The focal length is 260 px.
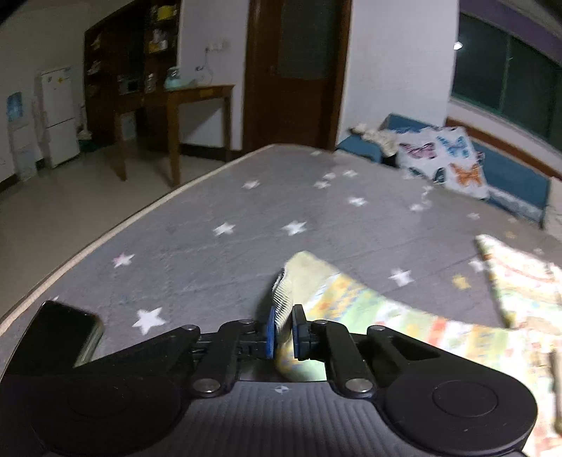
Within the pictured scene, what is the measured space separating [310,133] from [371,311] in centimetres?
214.7

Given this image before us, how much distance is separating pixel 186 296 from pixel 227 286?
0.035 metres

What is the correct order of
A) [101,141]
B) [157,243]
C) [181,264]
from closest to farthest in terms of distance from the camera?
[181,264] → [157,243] → [101,141]

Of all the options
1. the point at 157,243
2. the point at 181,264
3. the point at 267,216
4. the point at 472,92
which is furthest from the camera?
the point at 472,92

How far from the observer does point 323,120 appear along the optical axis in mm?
1963

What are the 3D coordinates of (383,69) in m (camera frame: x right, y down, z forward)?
(0.719, -1.268, 1.456)

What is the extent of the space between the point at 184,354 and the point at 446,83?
82.12 inches

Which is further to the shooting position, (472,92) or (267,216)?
(472,92)

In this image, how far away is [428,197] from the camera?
0.413m

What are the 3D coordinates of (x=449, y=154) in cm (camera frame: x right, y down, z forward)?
(96.9, -53.8, 122.7)

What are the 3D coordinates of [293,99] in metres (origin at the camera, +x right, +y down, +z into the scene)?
(0.086, -1.258, 1.980)

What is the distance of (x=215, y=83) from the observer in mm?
2019

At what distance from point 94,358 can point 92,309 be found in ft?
0.158

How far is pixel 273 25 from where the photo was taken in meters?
1.665

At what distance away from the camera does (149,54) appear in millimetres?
2130

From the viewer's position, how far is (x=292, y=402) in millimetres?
54

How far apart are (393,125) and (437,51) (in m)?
0.725

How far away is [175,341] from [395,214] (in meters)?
0.334

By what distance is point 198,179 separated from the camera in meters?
0.387

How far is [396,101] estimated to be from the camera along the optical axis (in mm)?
1544

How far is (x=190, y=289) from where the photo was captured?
0.674 ft

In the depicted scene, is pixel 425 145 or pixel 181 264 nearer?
pixel 181 264
